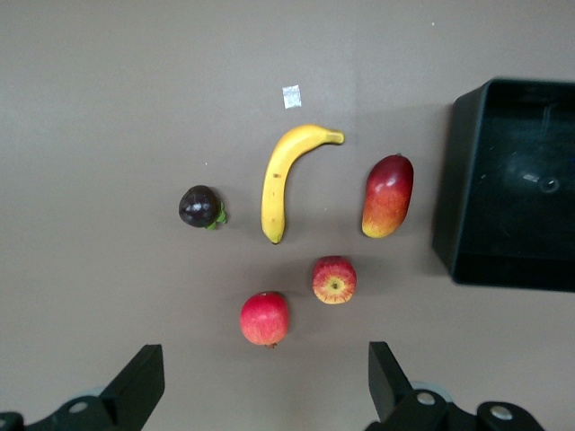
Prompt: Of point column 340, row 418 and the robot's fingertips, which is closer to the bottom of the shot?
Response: Point column 340, row 418 is closer to the bottom edge than the robot's fingertips.

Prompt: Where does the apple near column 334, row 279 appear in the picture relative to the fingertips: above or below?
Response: In the picture, the apple near column 334, row 279 is above the fingertips.

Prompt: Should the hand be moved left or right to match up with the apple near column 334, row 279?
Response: Looks like right.

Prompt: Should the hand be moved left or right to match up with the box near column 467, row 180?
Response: Looks like right.

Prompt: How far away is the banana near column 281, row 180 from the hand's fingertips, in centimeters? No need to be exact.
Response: Distance is 35 cm.

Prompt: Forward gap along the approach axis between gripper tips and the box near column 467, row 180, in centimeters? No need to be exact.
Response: 26 cm from the fingertips.

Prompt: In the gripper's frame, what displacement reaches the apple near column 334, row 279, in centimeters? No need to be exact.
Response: It's 7 cm to the right, 5 cm down and 33 cm forward.

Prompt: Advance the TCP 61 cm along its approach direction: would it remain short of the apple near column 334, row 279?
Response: no

